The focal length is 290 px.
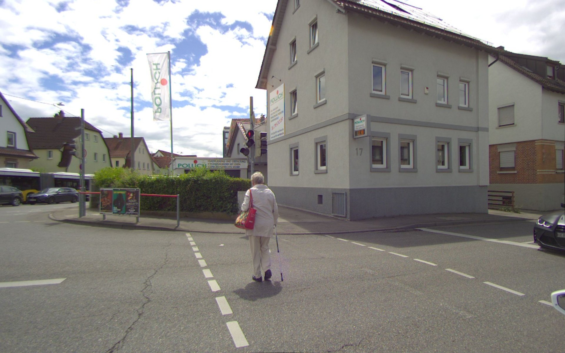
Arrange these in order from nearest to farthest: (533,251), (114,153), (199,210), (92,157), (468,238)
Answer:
(533,251), (468,238), (199,210), (92,157), (114,153)

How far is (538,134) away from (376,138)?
13078 millimetres

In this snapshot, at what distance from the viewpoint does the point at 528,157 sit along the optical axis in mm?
18655

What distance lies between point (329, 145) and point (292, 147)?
4026 millimetres

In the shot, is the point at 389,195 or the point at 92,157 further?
the point at 92,157

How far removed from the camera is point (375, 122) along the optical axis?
12559 mm

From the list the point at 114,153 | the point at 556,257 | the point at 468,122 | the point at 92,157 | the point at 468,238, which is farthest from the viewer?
the point at 114,153

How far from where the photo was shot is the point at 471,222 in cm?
1167

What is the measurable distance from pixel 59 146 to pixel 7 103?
914 centimetres

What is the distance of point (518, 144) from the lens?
19.1m

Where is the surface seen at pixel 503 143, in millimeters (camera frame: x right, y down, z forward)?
(15076, -2322, 19954)

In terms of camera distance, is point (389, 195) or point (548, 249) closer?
point (548, 249)

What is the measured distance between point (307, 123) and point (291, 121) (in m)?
1.84

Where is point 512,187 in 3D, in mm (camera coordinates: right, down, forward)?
(15285, 583, 19410)

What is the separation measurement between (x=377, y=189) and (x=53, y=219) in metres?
13.1

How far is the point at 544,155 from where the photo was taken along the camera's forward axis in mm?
18637

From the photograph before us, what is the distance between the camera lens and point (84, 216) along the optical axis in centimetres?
1130

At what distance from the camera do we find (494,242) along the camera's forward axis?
25.0 feet

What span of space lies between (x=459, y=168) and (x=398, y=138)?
4252 millimetres

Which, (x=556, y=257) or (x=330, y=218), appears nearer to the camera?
(x=556, y=257)

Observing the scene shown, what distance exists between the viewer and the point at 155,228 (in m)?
9.16

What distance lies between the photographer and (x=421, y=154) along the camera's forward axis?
45.1 feet

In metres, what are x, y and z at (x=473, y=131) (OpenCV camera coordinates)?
(10.06, -2.43, 15.44)
